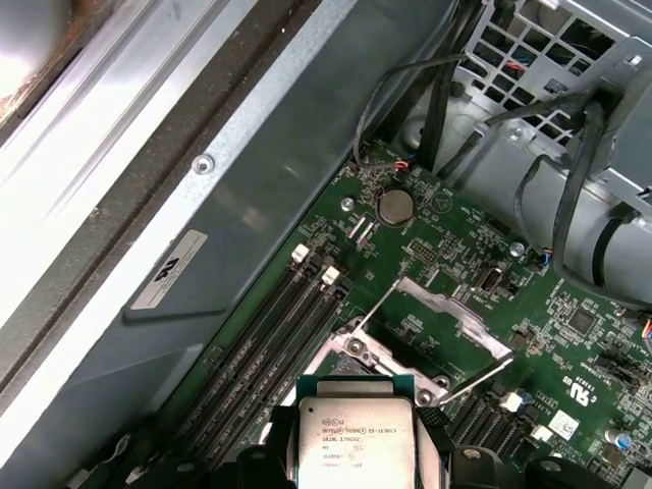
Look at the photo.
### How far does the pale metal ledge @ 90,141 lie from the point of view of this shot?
27.6 cm

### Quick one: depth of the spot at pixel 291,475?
12.3 cm

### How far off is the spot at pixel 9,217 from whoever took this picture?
27.2 cm

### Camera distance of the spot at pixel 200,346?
22.8 cm

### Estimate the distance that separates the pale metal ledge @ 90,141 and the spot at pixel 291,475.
26.0 cm

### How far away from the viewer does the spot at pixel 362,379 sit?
14.8 cm

